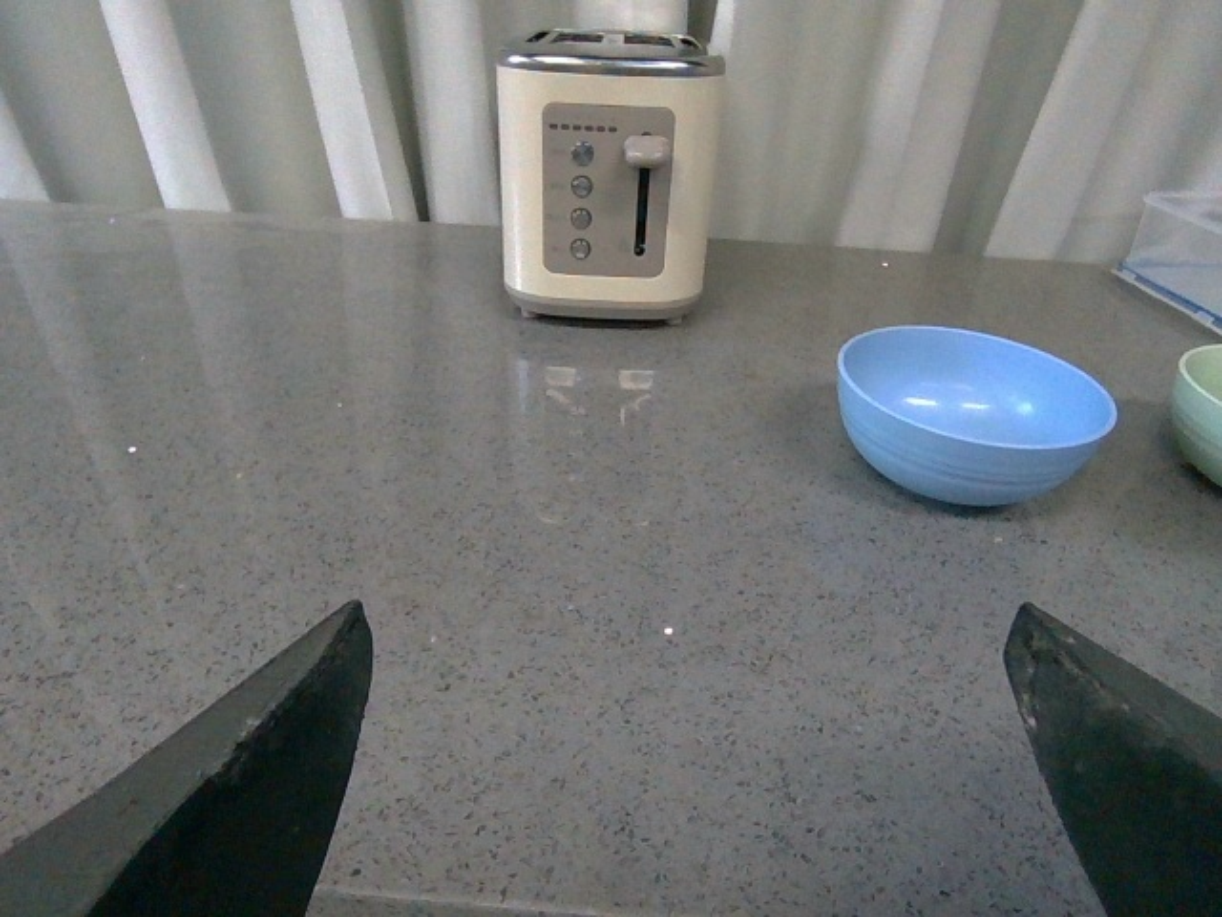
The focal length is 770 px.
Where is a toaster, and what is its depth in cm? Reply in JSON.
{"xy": [608, 113], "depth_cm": 49.5}
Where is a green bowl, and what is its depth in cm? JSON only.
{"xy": [1207, 430], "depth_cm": 40.0}
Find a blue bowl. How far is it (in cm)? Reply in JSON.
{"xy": [974, 419], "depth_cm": 44.7}
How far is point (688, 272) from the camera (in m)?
0.562
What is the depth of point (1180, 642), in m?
0.317
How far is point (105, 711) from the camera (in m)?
0.266
